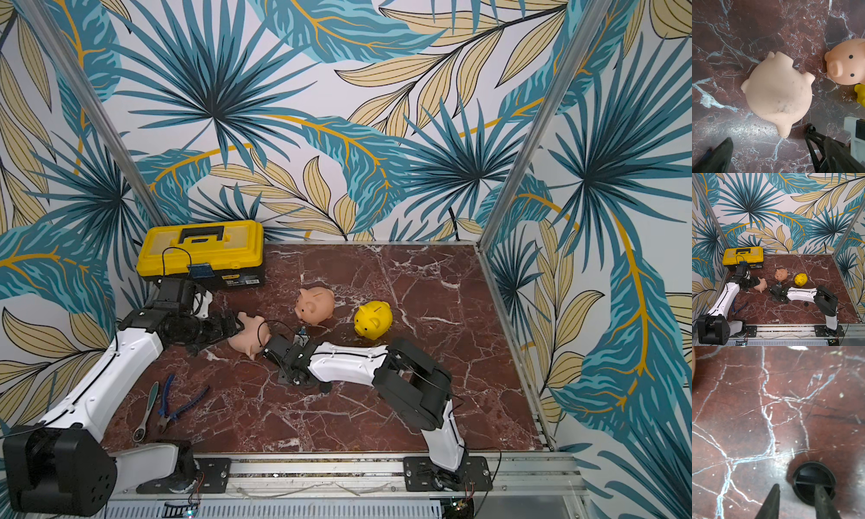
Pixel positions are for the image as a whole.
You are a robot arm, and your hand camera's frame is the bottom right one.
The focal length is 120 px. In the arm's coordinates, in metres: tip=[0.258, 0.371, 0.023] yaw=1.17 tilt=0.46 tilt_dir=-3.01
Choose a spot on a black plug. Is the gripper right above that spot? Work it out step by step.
Black plug: at (813, 474)
Where the gripper would land: (799, 484)
Offset right in the picture ≈ 0.012 m
Offset up in the picture ≈ 0.010 m
Picture right, in the arm's axes = (cos(yaw), sin(yaw)) = (cos(1.17), sin(1.17)) = (0.390, 0.921)
Picture up, in the arm's axes = (-sin(yaw), cos(yaw)) = (-0.921, 0.390)
Move = offset right × picture right + offset up × picture up = 0.012 × (0.390, 0.921) + 0.010 × (-0.921, 0.390) = (-0.005, 0.015) m
New position = tip + move = (0.258, 0.371) + (-0.005, 0.015) = (0.253, 0.386) m
Length of the move = √((-0.005)² + 0.015²) = 0.016 m
Lined up (within 0.02 m)? 0.016 < 0.02, so yes
